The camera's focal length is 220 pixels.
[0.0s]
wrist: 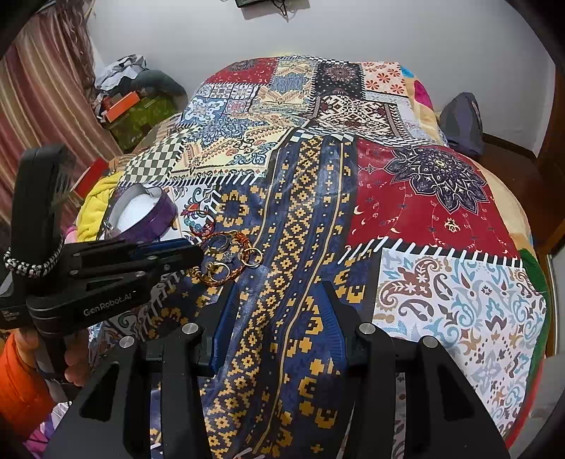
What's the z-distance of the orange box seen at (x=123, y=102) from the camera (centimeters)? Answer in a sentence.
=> The depth is 104.1 cm.
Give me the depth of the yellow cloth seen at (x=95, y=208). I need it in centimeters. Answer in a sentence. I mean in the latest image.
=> I'd estimate 44.7 cm.
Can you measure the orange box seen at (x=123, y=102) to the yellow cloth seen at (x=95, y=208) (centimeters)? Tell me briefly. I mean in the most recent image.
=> Somewhere around 117.6 cm.
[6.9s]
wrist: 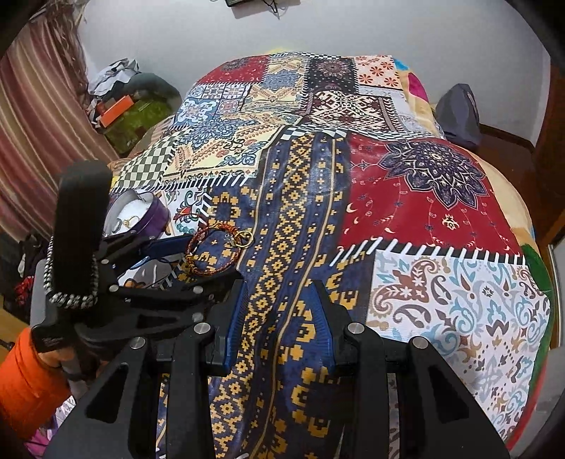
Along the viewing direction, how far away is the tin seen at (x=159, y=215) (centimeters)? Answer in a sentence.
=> It's about 22.8 cm away.
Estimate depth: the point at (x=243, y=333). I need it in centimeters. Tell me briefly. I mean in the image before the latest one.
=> Roughly 15.3 cm.
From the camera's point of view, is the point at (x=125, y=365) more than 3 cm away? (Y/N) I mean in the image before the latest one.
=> Y.
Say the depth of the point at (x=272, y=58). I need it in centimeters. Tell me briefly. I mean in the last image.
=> Close to 56.3 cm.
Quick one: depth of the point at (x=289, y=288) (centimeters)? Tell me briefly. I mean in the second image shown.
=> Depth: 15.1 cm.
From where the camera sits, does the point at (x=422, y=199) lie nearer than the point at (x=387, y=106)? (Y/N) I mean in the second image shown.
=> Y.
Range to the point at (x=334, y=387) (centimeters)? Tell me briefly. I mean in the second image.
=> Looks like 8.1 cm.
